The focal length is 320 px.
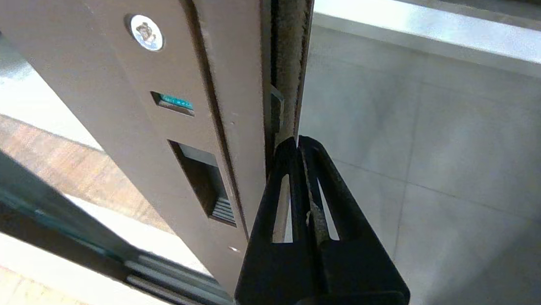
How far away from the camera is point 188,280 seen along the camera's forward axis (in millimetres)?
1074

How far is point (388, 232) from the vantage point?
1179 mm

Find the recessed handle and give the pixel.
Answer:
(204, 185)

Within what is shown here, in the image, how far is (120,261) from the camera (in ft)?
3.513

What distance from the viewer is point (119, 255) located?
1041mm
